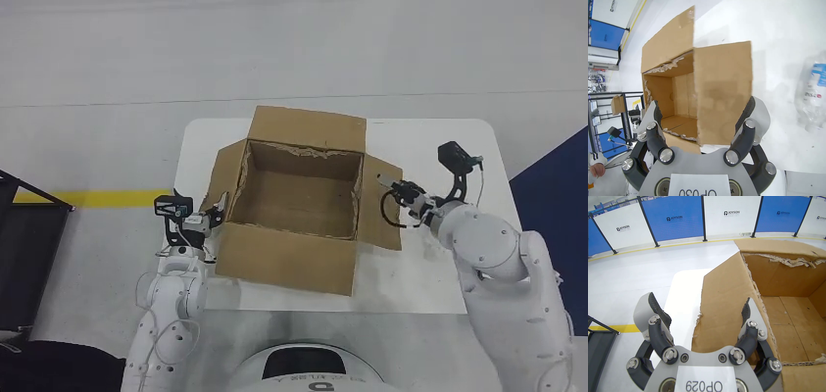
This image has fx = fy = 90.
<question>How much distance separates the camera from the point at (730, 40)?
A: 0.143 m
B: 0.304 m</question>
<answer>B</answer>
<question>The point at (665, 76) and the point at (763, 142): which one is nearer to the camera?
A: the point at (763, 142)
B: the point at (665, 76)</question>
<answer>A</answer>
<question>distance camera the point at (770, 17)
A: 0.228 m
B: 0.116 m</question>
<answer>A</answer>
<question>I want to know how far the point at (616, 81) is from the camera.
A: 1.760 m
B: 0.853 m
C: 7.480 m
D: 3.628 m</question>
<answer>D</answer>
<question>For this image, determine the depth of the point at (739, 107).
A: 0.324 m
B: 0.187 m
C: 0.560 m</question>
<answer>B</answer>
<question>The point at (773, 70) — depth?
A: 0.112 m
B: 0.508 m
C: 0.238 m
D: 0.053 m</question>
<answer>C</answer>
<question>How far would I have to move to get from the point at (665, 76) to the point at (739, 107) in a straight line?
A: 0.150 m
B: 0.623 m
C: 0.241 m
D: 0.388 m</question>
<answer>D</answer>
